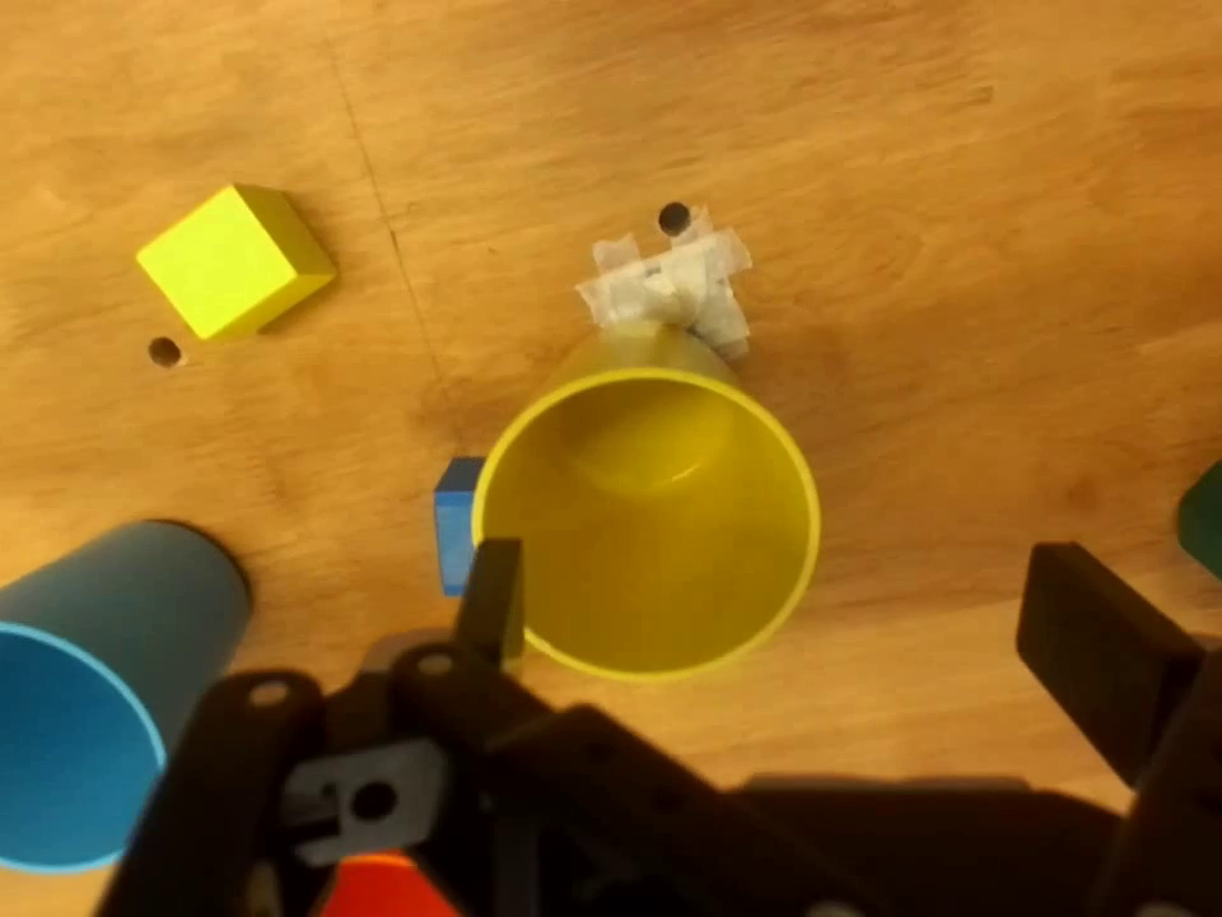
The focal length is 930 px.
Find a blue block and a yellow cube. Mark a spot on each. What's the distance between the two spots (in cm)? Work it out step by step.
Blue block: pixel (446, 507), depth ≈ 26.9 cm
Yellow cube: pixel (237, 263), depth ≈ 24.6 cm
Gap in the image plane ≈ 8.3 cm
Depth gap = 26.9 - 24.6 = 2.3 cm
Total distance = √(gap in the image plane² + depth gap²) = √(8.3² + 2.3²) = 8.6 cm
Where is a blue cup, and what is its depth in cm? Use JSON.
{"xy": [33, 698], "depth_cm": 28.8}
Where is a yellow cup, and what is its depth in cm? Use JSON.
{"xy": [649, 488], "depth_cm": 28.7}
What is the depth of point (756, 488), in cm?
24.5
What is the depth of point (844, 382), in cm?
28.0
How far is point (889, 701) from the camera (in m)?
0.320
